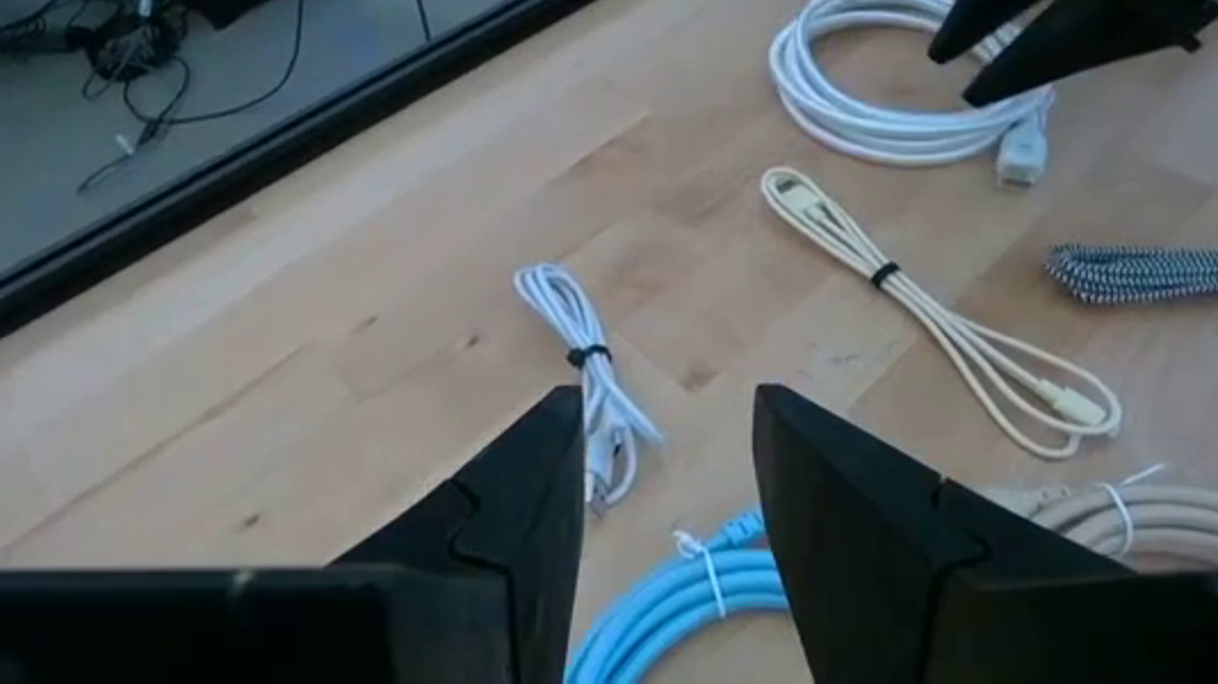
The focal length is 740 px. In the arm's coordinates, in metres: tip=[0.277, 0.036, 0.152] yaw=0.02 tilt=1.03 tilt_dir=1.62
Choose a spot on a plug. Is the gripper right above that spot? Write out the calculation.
Plug: pixel (1025, 140)
Going straight down, the gripper lands at: (654, 653)
Gap right in the image ≈ 0.189 m
Gap up in the image ≈ 0.222 m
Image right, in the arm's axes = (cos(yaw), sin(yaw)) = (cos(0.02), sin(0.02)) = (1.000, 0.020)
Image up, in the arm's axes = (-sin(yaw), cos(yaw)) = (-0.020, 1.000)
Move = gap right · image right + gap up · image up = 0.189 · (1.000, 0.020) + 0.222 · (-0.020, 1.000) = (0.185, 0.226) m
New position = tip + move = (0.277, 0.036) + (0.185, 0.226) = (0.462, 0.262) m
Distance to move = √(0.185² + 0.226²) = 0.292 m
Lined up (within 0.02 m)? 0.292 ≥ 0.02, so no
